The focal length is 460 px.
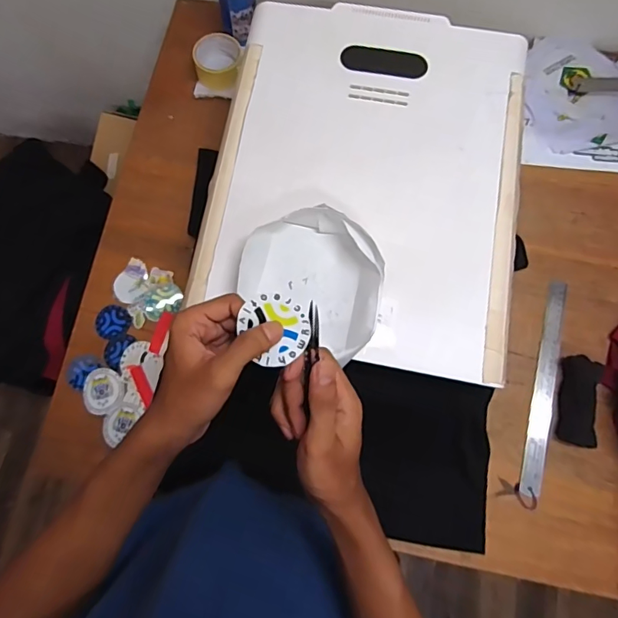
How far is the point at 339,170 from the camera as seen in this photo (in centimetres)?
60.3

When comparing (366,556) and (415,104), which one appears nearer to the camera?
(366,556)

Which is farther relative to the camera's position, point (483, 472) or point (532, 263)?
point (532, 263)

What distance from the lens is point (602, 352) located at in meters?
0.75

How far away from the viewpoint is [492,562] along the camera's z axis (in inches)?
27.21

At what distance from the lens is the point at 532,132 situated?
82.3cm

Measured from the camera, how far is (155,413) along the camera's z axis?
36.0 centimetres

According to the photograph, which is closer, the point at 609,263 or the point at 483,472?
the point at 483,472

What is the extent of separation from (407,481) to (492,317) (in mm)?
270

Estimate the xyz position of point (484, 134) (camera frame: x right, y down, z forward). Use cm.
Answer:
(23.3, -23.6, 61.9)

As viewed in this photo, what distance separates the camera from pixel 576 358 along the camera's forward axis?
2.391 ft

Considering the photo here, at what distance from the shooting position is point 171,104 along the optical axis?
79.7 cm

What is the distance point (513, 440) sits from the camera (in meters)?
0.73

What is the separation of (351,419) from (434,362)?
228 millimetres

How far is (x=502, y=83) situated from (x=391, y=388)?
460mm

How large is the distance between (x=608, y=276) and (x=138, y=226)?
0.77 metres

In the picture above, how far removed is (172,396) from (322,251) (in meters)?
0.30

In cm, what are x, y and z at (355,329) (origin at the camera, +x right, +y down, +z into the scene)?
(5.2, 2.2, 54.4)

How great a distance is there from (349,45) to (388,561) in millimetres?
633

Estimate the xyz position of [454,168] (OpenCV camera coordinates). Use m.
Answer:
(0.190, -0.188, 0.610)

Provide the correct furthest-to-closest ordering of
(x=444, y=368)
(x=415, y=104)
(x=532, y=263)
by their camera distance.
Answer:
1. (x=532, y=263)
2. (x=415, y=104)
3. (x=444, y=368)

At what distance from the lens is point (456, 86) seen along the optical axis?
63.3 centimetres

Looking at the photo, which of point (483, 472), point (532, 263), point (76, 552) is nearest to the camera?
point (76, 552)
